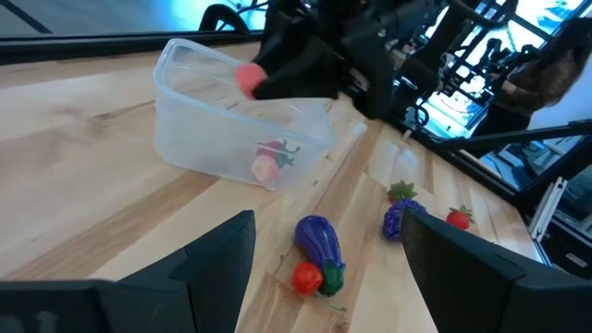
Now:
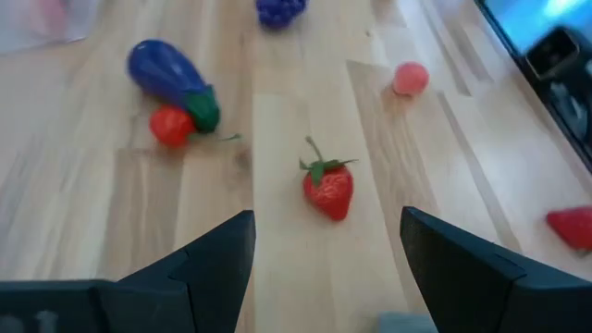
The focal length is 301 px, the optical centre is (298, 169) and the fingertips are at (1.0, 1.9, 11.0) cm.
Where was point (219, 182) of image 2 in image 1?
out of view
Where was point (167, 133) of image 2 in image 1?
[304, 282]
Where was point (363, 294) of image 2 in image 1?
out of view
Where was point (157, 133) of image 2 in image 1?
[297, 277]
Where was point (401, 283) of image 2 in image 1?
out of view
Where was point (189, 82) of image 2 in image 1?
[331, 255]
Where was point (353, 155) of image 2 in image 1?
out of view
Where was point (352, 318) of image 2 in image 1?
out of view
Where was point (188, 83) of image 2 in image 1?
[330, 255]
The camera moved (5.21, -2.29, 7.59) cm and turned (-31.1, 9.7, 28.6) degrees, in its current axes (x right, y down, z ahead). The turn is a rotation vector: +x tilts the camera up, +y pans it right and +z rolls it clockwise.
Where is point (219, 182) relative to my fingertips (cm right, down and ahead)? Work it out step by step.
Same point in image 1: out of view, so can't triangulate
Depth by eye ≈ 18.9 cm
Right of the camera = (x − centre x) × depth / focal length = (219 − 298) × 18.9 / 301 = -5.0 cm
Down from the camera = (y − centre y) × depth / focal length = (182 − 169) × 18.9 / 301 = 0.8 cm
From the fingertips = (right, down, depth) − fingertips = (-5.0, 0.8, 18.9) − (1.0, 1.9, 11.0) = (-6.0, -1.1, 7.9) cm
Between the fingers? no
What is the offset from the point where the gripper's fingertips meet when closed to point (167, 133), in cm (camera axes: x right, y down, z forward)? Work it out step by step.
Same point in image 1: (304, 282)
Lens distortion: small
With the camera's turn undone = (304, 282) rotated by (31.1, -9.7, -28.6) degrees = (266, 116)
Shift in x = 266 − 167 = 99 px
Pixels from centre = 266 − 298 = -32 px
Depth = (focal length × move right − pixels from centre × move ahead) / shift = (301 × 5.21 − (-32) × 7.59) / 99 = (1568.21 − (-242.88)) / 99 = 1811.09 / 99 = 18.3 cm
Right of the camera = (x − centre x) × depth / focal length = (167 − 298) × 18.3 / 301 = -8.0 cm
Down from the camera = (y − centre y) × depth / focal length = (133 − 169) × 18.3 / 301 = -2.2 cm
From the fingertips = (right, down, depth) − fingertips = (-8.0, -2.2, 18.3) − (1.0, 1.9, 11.0) = (-9.0, -4.1, 7.3) cm
Between the fingers? no
